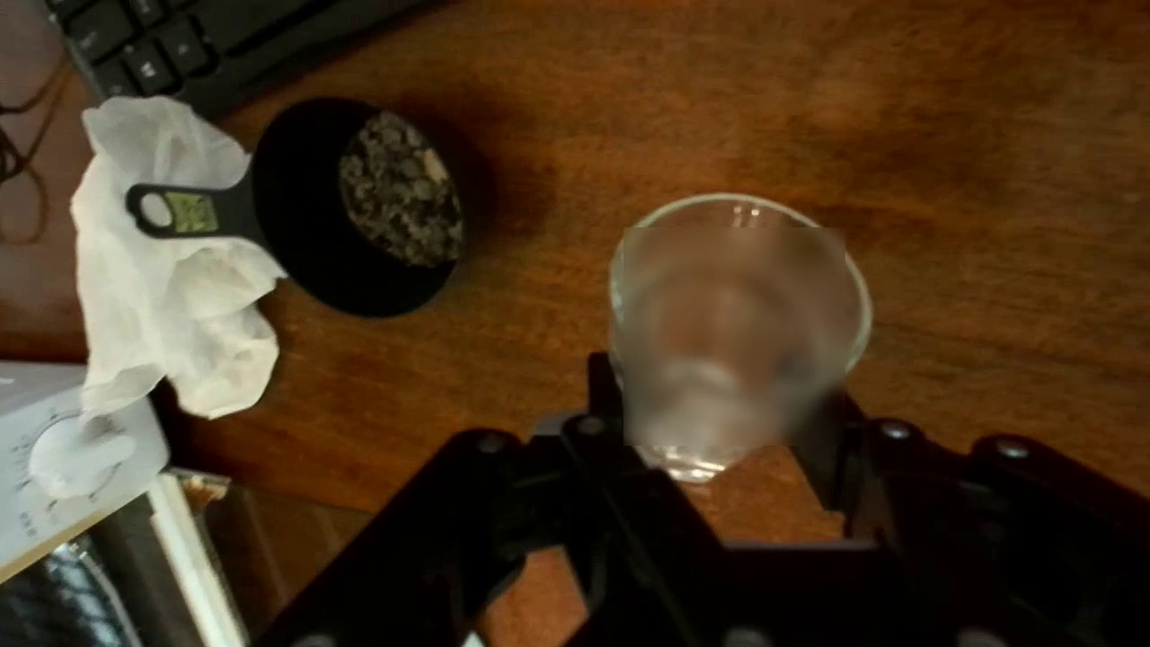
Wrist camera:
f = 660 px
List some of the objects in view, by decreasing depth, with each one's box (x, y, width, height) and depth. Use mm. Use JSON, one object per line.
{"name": "black cable", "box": [0, 54, 70, 133], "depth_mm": 348}
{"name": "white device with knob", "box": [0, 361, 169, 221], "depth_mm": 304}
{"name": "white crumpled tissue", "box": [72, 97, 213, 322], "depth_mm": 294}
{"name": "black measuring scoop", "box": [127, 98, 330, 219], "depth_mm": 260}
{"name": "black keyboard", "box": [33, 0, 397, 117], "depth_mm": 258}

